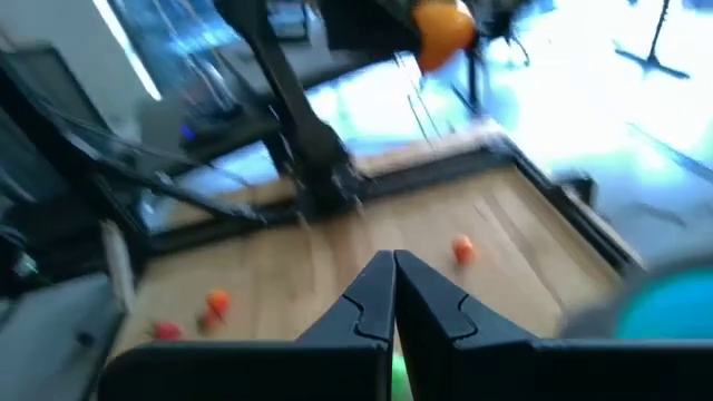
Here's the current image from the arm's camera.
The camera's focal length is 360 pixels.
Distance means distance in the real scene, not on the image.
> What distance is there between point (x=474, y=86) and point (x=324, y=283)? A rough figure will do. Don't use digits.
Two hundred fifty-two centimetres
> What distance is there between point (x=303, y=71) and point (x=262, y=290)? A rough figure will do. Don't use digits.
Fifty-nine centimetres
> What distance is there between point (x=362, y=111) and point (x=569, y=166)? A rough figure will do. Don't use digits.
One hundred sixty-two centimetres
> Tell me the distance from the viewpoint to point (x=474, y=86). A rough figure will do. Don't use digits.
Two hundred seventy centimetres
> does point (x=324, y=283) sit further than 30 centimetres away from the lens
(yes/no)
Yes
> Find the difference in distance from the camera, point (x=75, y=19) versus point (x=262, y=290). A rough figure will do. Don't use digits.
Two hundred twenty-four centimetres
